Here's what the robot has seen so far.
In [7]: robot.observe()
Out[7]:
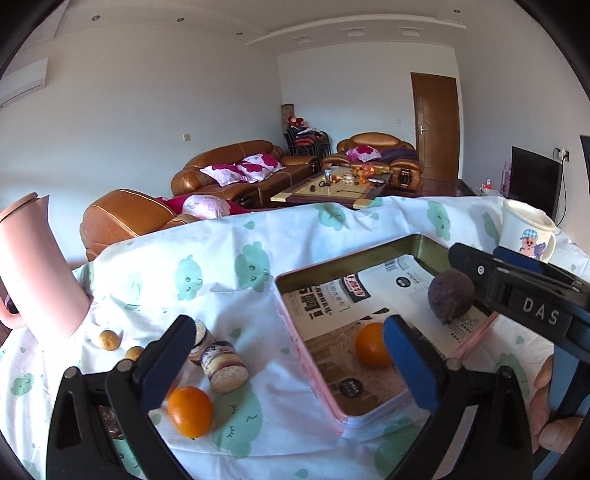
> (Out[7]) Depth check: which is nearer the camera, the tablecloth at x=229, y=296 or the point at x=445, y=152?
tablecloth at x=229, y=296
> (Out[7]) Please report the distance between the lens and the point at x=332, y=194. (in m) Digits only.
1.60
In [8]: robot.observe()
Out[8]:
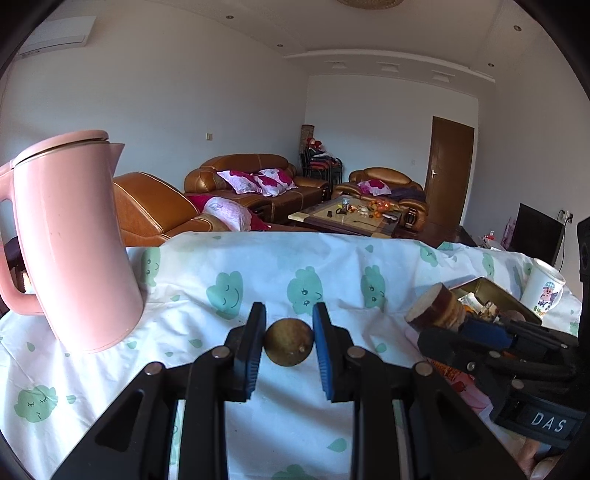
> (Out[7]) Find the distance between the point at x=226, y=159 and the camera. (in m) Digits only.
2.61
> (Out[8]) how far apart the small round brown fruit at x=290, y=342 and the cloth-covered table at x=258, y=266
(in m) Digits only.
0.18
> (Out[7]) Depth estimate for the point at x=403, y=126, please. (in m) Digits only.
3.24
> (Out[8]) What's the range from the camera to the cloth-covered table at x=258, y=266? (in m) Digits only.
0.28
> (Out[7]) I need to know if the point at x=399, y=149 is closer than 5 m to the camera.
yes
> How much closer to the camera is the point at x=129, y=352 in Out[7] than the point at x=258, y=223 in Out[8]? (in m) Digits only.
1.30
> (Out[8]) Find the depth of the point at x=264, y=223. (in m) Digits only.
1.57
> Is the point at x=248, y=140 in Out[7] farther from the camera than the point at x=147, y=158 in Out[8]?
yes
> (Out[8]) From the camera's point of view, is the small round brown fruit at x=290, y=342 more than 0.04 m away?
yes
